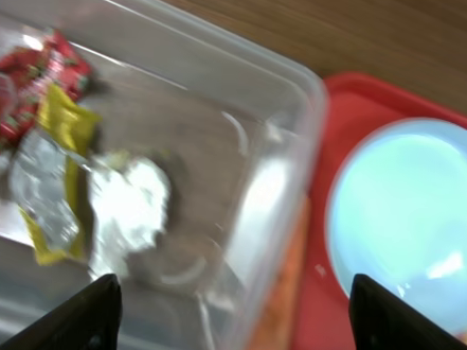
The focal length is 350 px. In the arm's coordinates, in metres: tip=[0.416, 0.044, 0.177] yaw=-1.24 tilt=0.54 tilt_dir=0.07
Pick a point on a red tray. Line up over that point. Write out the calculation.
Red tray: pixel (371, 104)
Spot straight below the gripper: (201, 226)
Error right in the image ≈ 0.148 m
Error up in the image ≈ 0.109 m
Image right, in the arm's axes = (cos(yaw), sin(yaw)) = (cos(-1.24), sin(-1.24)) = (0.325, -0.946)
Image up, in the arm's axes = (-sin(yaw), cos(yaw)) = (0.946, 0.325)
Move = error right * image right + error up * image up = 0.148 * (0.325, -0.946) + 0.109 * (0.946, 0.325) = (0.151, -0.105) m
New position = tip + move = (0.416, 0.044) + (0.151, -0.105) = (0.567, -0.061) m
Length of the move = sqrt(0.151^2 + (-0.105)^2) = 0.184 m
Lined up before the move (within 0.02 m)? 0.184 >= 0.02, so no
